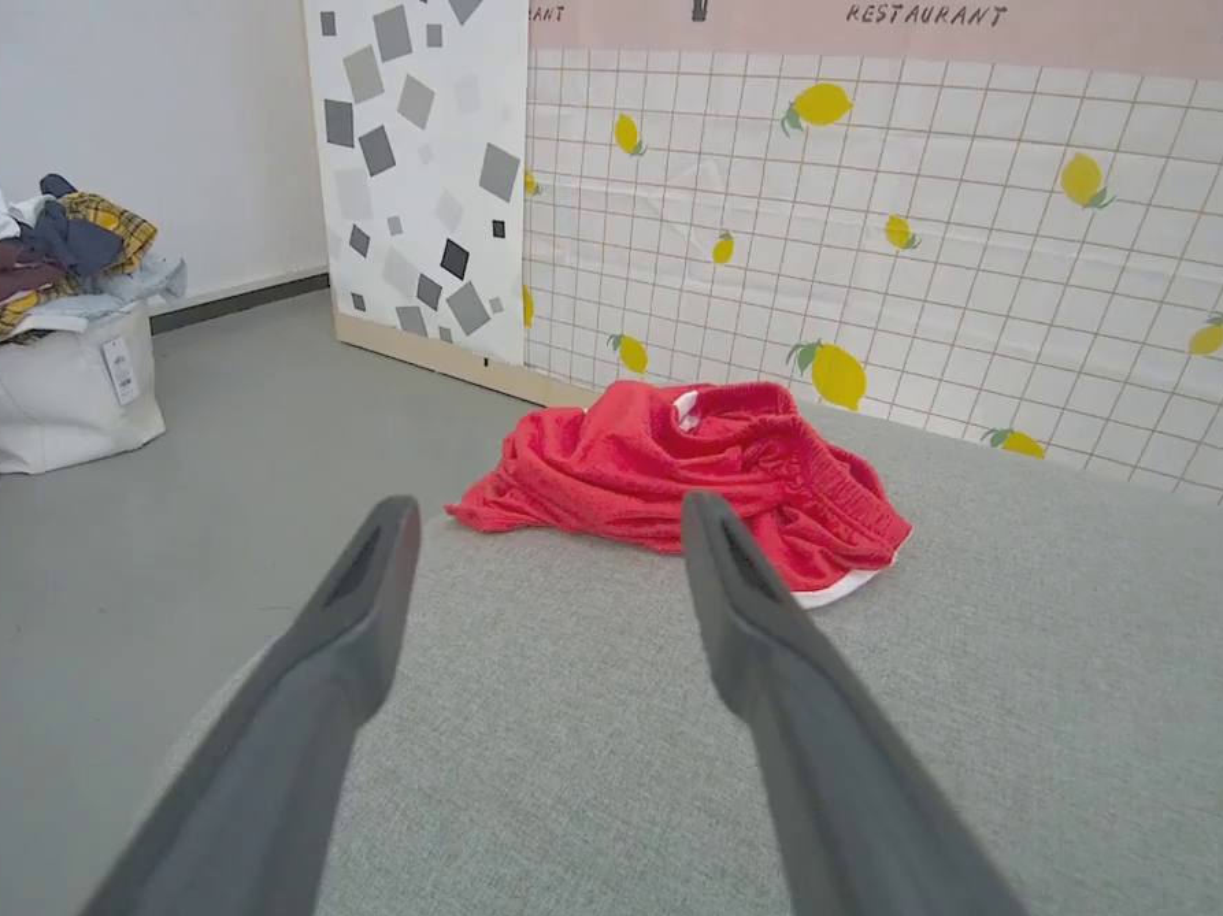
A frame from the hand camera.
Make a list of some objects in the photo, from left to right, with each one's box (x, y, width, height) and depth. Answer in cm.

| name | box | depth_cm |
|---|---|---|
| navy blue cloth | [19, 201, 106, 77] | 103.5 |
| white patterned board | [304, 0, 223, 364] | 120.7 |
| red cloth | [448, 381, 463, 210] | 36.2 |

